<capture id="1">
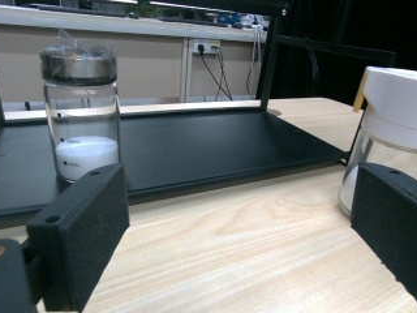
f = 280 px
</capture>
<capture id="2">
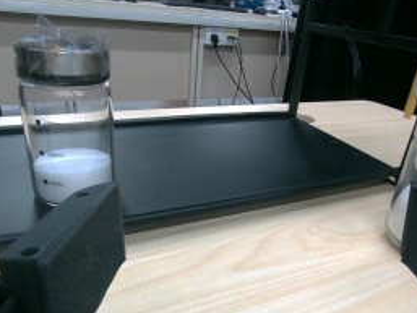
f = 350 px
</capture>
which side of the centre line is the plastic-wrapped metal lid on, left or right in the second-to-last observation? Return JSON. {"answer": "left"}
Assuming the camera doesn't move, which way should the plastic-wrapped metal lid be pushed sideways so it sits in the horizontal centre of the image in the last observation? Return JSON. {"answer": "right"}
